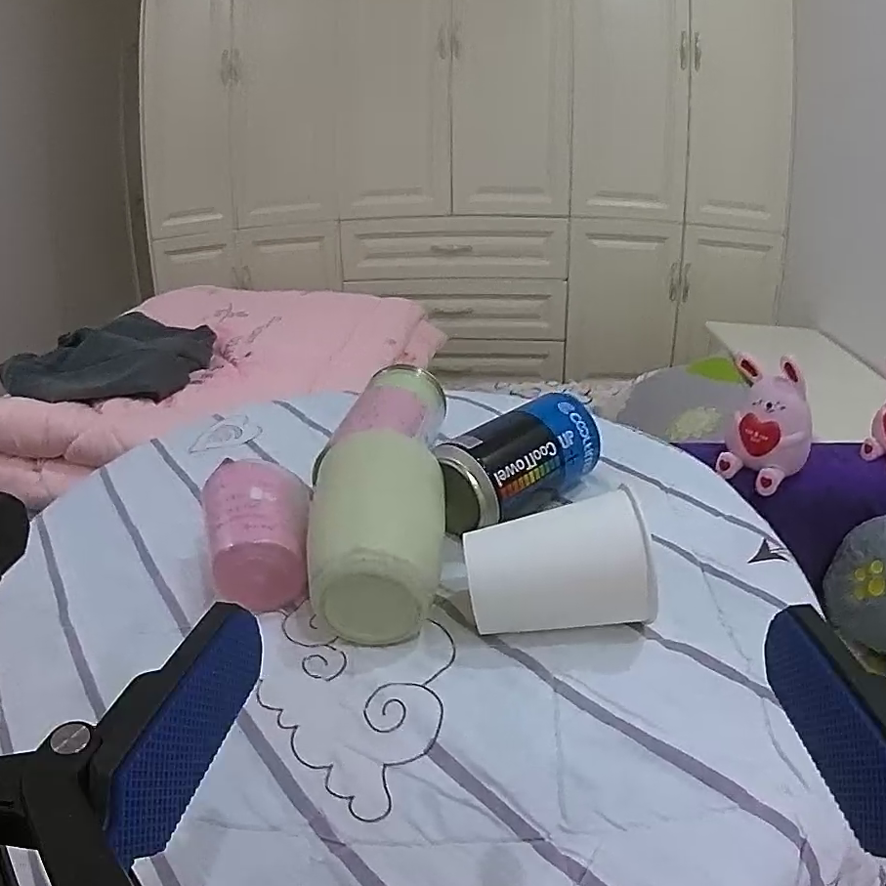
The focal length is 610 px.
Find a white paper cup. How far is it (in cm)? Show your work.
Location: (572, 565)
Edge pixels: (467, 579), (649, 552)
Apparent span = sqrt((649 - 467)^2 + (579 - 552)^2) = 184 px
Real span ≈ 8.5 cm
Depth = focal length * real span / apparent span = 610 * 8.5 / 184 = 28.2 cm
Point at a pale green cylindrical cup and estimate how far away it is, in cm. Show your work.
Location: (377, 512)
Edge pixels: (307, 530), (440, 544)
Apparent span = sqrt((440 - 307)^2 + (544 - 530)^2) = 134 px
Real span ≈ 6.9 cm
Depth = focal length * real span / apparent span = 610 * 6.9 / 134 = 31.4 cm
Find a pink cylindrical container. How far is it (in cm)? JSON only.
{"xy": [253, 503], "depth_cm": 30.8}
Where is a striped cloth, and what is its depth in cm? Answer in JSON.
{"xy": [453, 834], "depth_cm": 19.3}
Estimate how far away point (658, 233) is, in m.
1.944
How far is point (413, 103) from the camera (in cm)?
175.6
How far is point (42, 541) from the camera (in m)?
0.339
